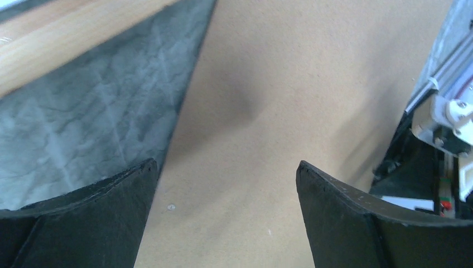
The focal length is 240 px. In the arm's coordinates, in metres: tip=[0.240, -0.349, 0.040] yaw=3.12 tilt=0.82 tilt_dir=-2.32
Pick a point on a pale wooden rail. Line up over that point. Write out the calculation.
Pale wooden rail: at (53, 33)
Spot straight below the gripper: (205, 151)
Gap right in the picture ~ -0.075 m
Gap up in the picture ~ 0.071 m
Picture right, in the arm's axes = (cos(yaw), sin(yaw)) = (cos(3.12), sin(3.12)) = (-1.000, 0.022)
Picture up, in the arm's axes = (-sin(yaw), cos(yaw)) = (-0.022, -1.000)
Move = gap right * picture right + gap up * picture up = -0.075 * (-1.000, 0.022) + 0.071 * (-0.022, -1.000) = (0.073, -0.073) m
New position = tip + move = (0.240, -0.349) + (0.073, -0.073) = (0.313, -0.422) m
Distance to move = sqrt(0.073**2 + (-0.073)**2) = 0.103 m
Lined up already (within 0.02 m)? 0.103 >= 0.02, so no
